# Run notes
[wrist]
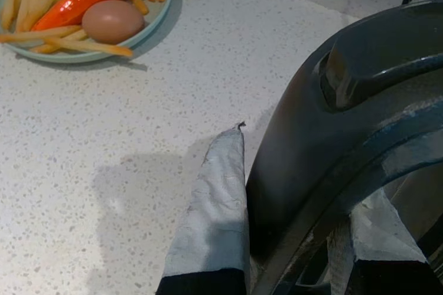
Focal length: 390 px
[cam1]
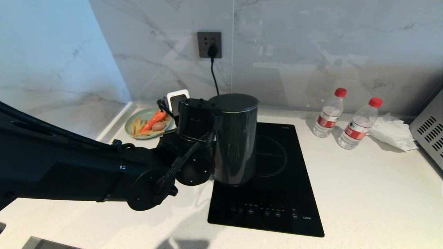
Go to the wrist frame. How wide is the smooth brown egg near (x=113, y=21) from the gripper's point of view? To grasp the smooth brown egg near (x=113, y=21), the gripper must open about 5.4cm.
